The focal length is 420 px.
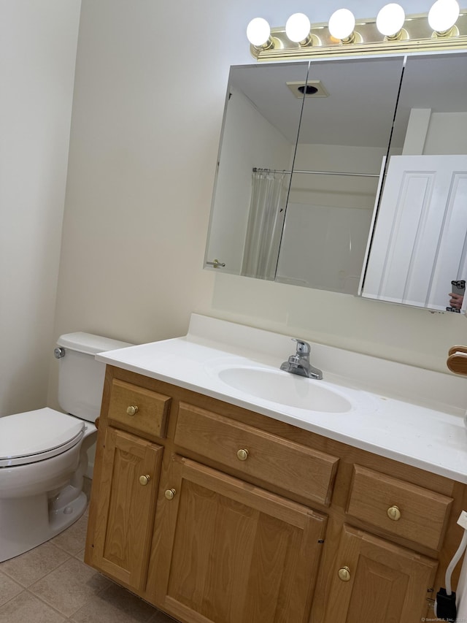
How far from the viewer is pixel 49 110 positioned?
1922 mm

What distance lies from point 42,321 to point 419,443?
5.90 feet

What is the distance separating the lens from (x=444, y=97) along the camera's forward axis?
1285 millimetres

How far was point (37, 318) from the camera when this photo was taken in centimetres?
209

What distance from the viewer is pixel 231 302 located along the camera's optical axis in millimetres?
1731

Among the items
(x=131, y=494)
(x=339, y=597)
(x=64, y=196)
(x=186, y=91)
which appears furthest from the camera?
(x=64, y=196)

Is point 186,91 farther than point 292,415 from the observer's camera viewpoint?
Yes

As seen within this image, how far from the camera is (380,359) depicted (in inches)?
56.8

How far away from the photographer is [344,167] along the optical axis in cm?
143

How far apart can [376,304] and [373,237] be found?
0.24 meters

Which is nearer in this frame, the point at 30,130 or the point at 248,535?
the point at 248,535

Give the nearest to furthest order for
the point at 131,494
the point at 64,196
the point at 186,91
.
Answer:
the point at 131,494 < the point at 186,91 < the point at 64,196

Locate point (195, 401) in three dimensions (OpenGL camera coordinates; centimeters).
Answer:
(-11, -25, -120)

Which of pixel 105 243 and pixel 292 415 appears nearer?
pixel 292 415

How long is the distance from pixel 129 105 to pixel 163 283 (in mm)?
802

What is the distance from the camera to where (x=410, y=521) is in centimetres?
93

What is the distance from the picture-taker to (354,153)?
4.64 ft

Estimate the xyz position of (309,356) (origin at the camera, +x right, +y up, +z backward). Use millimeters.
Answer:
(273, -162, -1522)

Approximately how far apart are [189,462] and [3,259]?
130 cm

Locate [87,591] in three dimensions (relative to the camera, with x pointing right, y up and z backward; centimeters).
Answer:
(-51, -97, -147)

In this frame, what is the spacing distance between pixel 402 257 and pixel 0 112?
1671mm

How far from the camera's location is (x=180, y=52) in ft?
5.73

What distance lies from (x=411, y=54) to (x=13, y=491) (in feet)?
6.43
